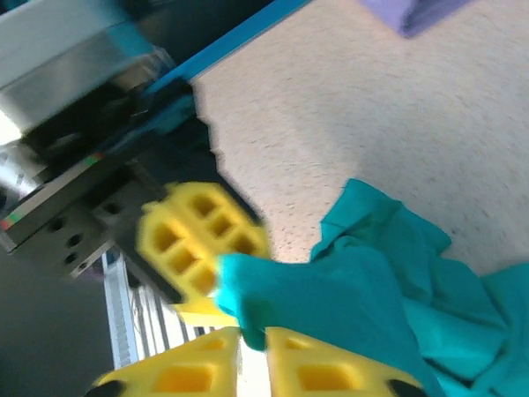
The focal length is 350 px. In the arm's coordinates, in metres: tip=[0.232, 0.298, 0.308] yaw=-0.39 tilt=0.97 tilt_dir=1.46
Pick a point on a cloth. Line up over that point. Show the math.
Cloth: at (406, 287)
Spot straight below the gripper: (366, 372)
Error right in the image ≈ 0.049 m
Error up in the image ≈ 0.062 m
Image right, in the arm's axes = (cos(yaw), sin(yaw)) = (cos(-0.39), sin(-0.39)) = (0.925, -0.380)
Image up, in the arm's axes = (-sin(yaw), cos(yaw)) = (0.380, 0.925)
Move = error right × image right + error up × image up = 0.049 × (0.925, -0.380) + 0.062 × (0.380, 0.925) = (0.069, 0.039) m
Goal = tip + move = (0.232, 0.298) + (0.069, 0.039) = (0.301, 0.337) m
Length of the move = √(0.069² + 0.039²) = 0.079 m
Already lined up (within 0.02 m)? 0.079 ≥ 0.02, so no
